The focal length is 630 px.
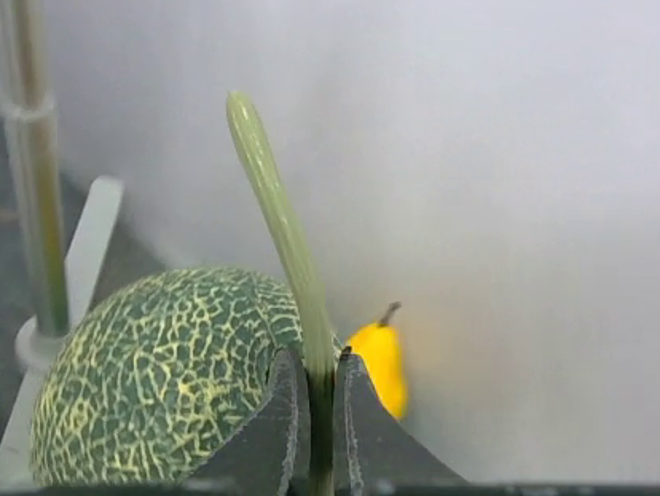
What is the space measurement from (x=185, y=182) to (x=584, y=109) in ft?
1.113

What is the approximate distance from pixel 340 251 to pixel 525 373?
0.525ft

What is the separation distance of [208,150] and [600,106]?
0.304m

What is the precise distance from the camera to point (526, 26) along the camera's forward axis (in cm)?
32.3

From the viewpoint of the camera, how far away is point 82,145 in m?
0.612

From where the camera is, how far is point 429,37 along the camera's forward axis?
0.356 meters

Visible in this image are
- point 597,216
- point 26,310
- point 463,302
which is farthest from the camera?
point 26,310

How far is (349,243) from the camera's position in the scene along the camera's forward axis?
1.525 ft

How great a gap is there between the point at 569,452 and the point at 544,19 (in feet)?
0.945

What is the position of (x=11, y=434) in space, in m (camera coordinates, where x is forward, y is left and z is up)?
(0.432, 0.225, -0.132)

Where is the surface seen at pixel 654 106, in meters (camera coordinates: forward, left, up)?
(0.305, -0.158, 0.069)

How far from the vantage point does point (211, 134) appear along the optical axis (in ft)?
1.642

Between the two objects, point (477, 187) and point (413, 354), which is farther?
point (413, 354)

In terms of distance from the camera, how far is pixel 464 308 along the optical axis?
0.428 m

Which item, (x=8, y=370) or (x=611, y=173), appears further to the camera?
(x=8, y=370)

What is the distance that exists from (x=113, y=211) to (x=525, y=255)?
0.383 m

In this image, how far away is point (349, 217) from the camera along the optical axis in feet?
1.488

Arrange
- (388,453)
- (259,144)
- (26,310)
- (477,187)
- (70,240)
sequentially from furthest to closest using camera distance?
(70,240) → (26,310) → (477,187) → (259,144) → (388,453)

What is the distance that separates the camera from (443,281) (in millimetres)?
428

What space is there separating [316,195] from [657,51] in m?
0.241

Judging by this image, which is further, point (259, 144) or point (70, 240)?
point (70, 240)

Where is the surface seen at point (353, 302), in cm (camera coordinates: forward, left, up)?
(49.0, -1.8, -4.3)

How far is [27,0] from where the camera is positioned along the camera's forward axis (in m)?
0.260
